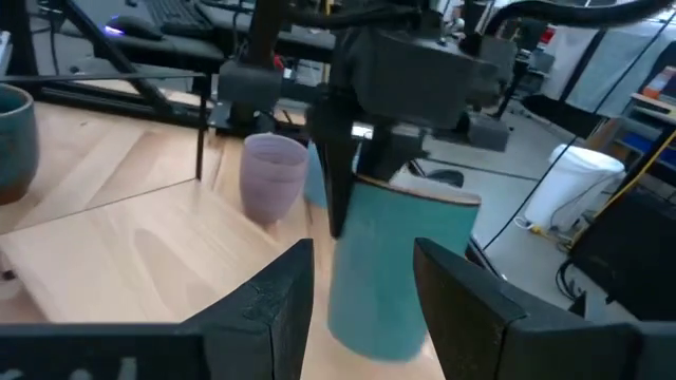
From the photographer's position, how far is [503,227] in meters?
2.505

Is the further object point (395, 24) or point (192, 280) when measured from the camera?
point (192, 280)

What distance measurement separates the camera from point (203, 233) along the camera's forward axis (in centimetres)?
36.6

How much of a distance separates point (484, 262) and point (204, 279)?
15.66 inches

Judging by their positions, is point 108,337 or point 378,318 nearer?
point 108,337

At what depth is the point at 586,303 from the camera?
0.698ft

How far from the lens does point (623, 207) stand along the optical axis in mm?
1959

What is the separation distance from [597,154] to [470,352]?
309.3cm

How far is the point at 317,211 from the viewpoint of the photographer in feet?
1.750

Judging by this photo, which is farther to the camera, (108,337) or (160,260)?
(160,260)

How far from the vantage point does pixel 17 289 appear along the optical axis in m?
0.306

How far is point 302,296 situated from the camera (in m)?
0.082

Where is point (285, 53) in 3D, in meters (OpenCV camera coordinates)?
(-0.152, -0.430, 1.051)

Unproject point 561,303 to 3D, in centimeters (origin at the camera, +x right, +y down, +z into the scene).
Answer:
(129.8, 63.7, 193.7)

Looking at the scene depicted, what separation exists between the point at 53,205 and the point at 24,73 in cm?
34.3

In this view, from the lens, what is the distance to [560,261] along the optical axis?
233.2 cm

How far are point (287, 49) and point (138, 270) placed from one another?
89.7 centimetres
